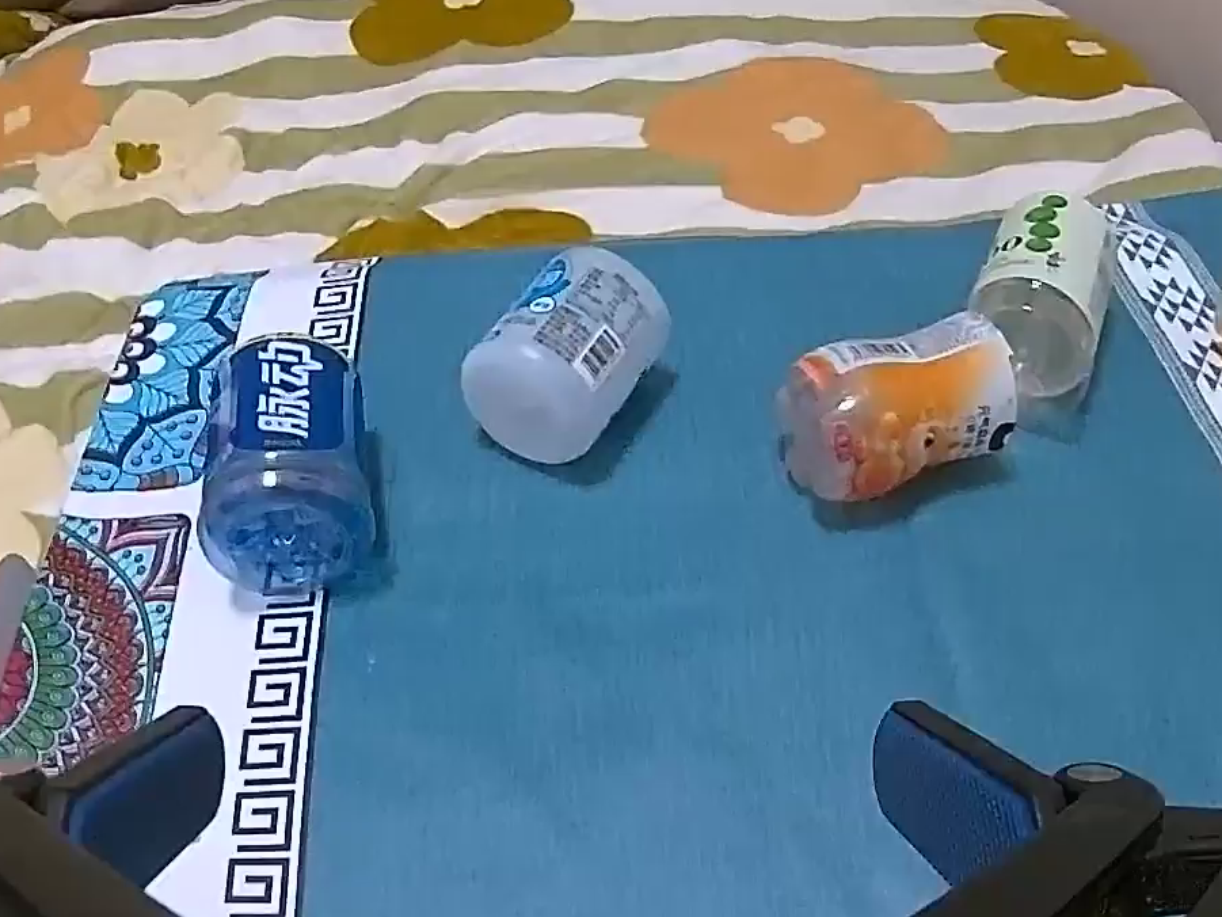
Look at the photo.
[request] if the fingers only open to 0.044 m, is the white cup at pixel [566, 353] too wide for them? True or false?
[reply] true
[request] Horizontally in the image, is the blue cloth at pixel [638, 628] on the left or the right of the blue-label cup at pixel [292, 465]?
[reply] right
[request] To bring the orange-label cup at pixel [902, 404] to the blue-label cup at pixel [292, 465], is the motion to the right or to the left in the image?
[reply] left
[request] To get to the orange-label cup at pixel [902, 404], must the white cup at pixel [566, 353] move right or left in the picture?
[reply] right
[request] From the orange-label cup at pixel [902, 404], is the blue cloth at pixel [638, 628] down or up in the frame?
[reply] down
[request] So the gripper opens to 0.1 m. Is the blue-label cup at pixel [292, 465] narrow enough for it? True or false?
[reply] true
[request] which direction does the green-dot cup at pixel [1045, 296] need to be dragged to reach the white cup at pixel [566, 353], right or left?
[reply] left
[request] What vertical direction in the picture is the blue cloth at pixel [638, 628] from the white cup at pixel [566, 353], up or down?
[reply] down
